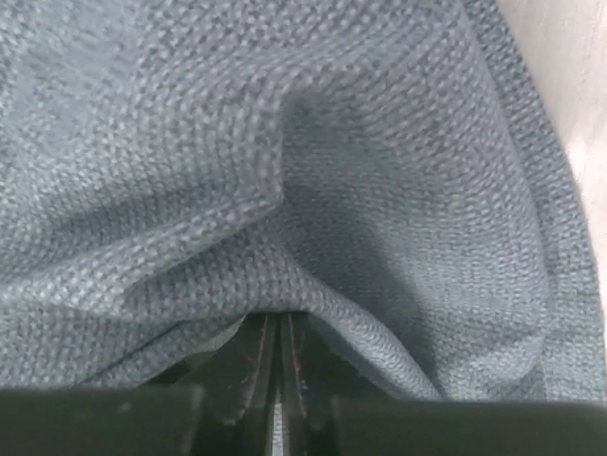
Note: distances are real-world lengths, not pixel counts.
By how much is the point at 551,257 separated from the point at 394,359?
5.4 centimetres

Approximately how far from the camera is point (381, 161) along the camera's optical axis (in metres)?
0.126

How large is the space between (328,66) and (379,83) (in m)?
0.012

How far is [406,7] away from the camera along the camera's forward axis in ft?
0.373

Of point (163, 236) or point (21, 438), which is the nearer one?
point (21, 438)

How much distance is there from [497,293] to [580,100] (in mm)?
54

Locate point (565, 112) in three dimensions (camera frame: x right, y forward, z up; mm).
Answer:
(67, 133, 29)

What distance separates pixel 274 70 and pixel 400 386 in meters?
0.086

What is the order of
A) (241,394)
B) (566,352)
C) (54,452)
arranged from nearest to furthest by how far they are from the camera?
(54,452) < (241,394) < (566,352)

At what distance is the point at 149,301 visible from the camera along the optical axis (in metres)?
0.114

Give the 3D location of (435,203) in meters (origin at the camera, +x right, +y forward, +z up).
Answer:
(0.034, 0.131, 0.006)

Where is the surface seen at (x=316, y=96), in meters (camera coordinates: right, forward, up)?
(0.003, 0.114, 0.029)

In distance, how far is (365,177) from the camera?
131mm

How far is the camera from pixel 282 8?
111 millimetres

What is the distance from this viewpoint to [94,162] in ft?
0.385

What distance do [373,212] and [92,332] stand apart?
0.258 feet

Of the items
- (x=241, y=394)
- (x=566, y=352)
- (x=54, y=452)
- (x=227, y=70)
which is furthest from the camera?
(x=566, y=352)

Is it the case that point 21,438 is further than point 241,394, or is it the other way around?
point 241,394

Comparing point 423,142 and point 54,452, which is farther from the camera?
point 423,142

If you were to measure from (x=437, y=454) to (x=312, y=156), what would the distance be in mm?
101

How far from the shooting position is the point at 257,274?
0.118 m

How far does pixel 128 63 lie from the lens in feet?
0.371

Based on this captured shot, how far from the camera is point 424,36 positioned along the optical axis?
115 mm
